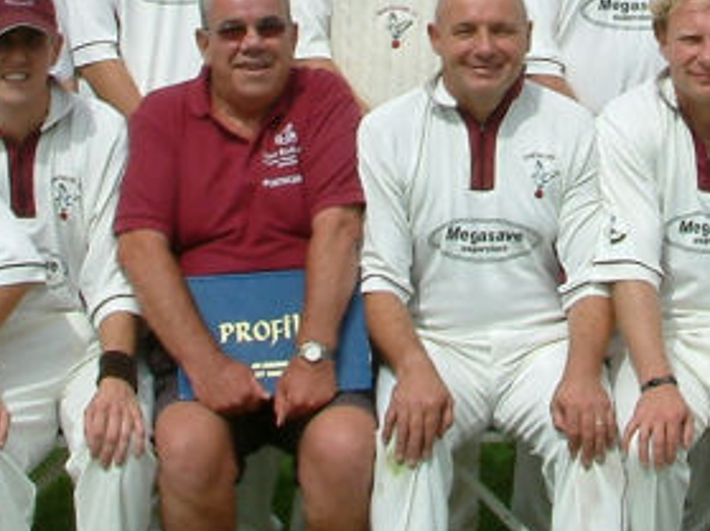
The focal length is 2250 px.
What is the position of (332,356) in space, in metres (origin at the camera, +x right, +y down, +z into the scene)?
(-0.05, 0.19, 4.76)

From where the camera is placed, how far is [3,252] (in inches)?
192

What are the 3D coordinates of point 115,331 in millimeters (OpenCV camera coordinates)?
(-503, 140, 4842)

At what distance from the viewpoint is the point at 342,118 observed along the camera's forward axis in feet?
16.3

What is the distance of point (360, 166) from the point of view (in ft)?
16.2

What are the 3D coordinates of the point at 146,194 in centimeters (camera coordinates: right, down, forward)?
(-44, -15, 488)

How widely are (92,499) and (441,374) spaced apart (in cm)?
78

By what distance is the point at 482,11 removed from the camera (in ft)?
15.8

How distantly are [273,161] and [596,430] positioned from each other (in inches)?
36.8

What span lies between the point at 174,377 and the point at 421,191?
665mm

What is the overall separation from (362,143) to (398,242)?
0.78 feet

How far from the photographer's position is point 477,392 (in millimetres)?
4852

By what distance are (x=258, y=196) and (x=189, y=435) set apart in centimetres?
57

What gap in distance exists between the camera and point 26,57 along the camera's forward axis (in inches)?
197

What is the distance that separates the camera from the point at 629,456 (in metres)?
4.63

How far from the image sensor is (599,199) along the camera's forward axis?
4.93 m

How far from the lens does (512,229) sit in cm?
494

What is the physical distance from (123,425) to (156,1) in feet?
4.43
